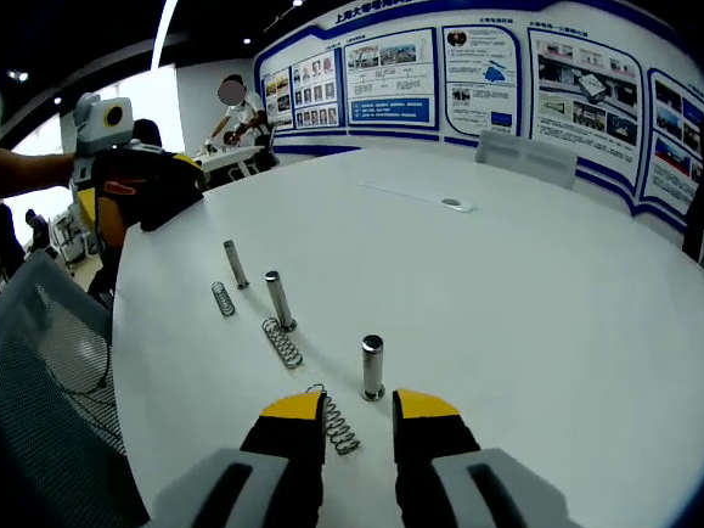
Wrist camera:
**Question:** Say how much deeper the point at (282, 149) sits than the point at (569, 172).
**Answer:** Something like 3.27 meters.

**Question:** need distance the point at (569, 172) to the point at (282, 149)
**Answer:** It's about 4.13 meters.

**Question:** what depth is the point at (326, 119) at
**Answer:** Roughly 2.93 meters from the viewpoint.

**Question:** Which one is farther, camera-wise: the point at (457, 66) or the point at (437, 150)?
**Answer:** That would be the point at (437, 150).

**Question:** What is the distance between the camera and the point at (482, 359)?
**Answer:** Roughly 0.17 meters from the viewpoint.

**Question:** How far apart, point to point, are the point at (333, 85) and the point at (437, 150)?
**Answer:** Just about 1.57 meters.

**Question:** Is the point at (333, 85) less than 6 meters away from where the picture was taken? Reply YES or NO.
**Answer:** YES

